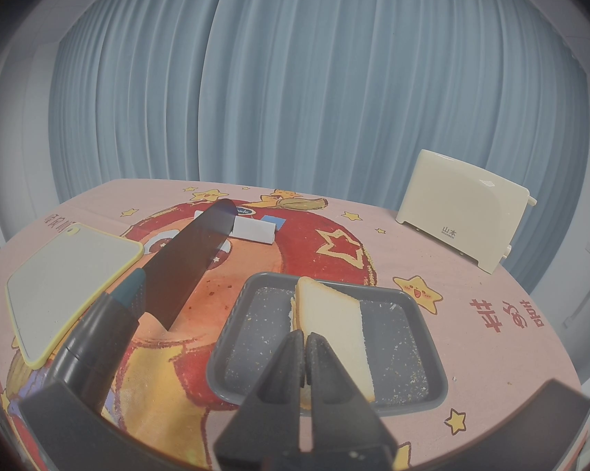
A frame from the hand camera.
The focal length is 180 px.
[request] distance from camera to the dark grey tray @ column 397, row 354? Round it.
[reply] 0.11 metres.
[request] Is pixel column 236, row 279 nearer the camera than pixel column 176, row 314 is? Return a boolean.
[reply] False
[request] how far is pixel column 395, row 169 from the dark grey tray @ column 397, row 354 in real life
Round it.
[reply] 0.91 metres.
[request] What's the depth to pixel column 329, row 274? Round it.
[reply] 0.19 metres.
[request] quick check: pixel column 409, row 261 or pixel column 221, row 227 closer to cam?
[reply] Pixel column 221, row 227.
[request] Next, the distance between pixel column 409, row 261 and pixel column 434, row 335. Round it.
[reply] 0.12 metres.
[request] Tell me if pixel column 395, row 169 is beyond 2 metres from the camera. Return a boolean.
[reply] False
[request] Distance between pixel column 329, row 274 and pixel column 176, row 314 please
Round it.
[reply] 0.15 metres.
